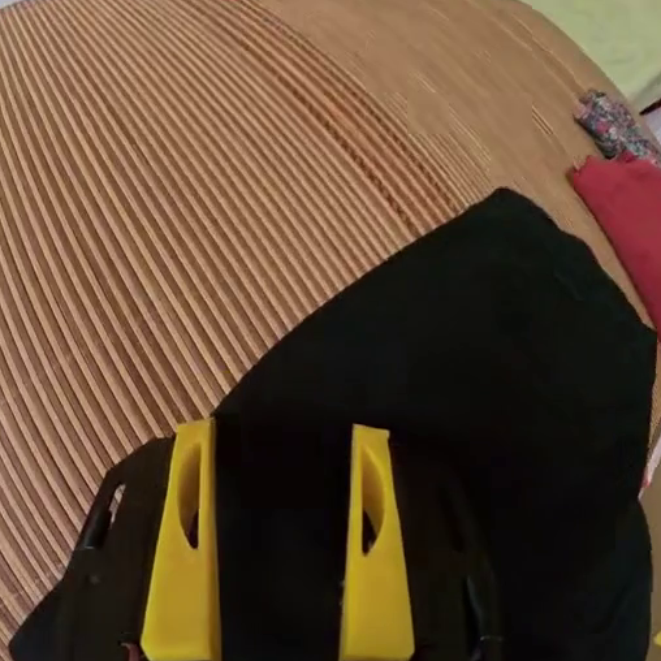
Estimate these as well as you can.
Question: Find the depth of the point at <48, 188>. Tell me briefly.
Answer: The point at <48, 188> appears at a camera distance of 6.2 inches.

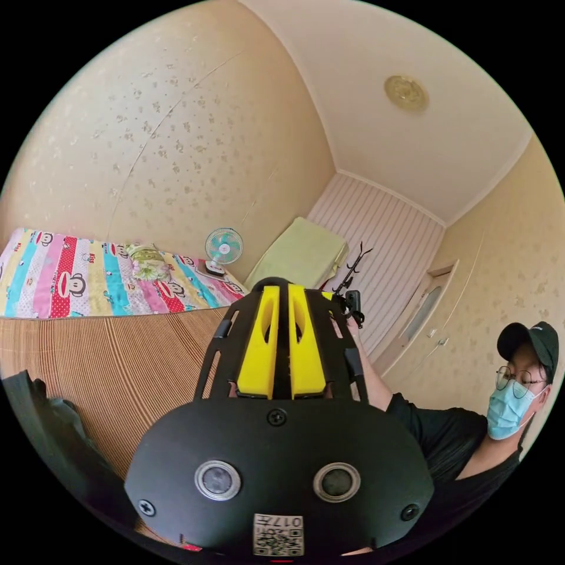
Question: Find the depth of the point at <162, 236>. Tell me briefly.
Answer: The point at <162, 236> appears at a camera distance of 45.7 inches.

